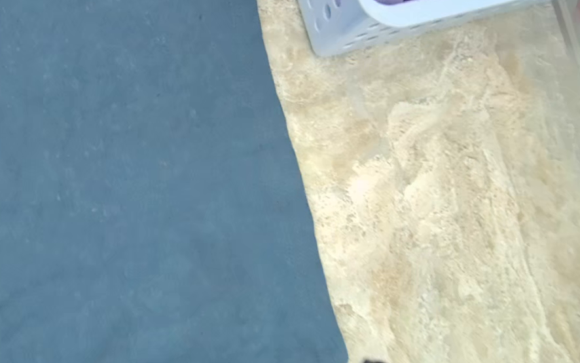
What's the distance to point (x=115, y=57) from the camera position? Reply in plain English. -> Somewhere near 25.7cm.
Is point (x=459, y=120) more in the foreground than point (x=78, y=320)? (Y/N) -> N
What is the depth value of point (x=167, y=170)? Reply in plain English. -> 26.2cm.
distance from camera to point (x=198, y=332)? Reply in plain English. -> The camera is 26.0cm from point (x=198, y=332).
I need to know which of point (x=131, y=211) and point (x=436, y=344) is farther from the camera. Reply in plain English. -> Point (x=436, y=344) lies farther out.
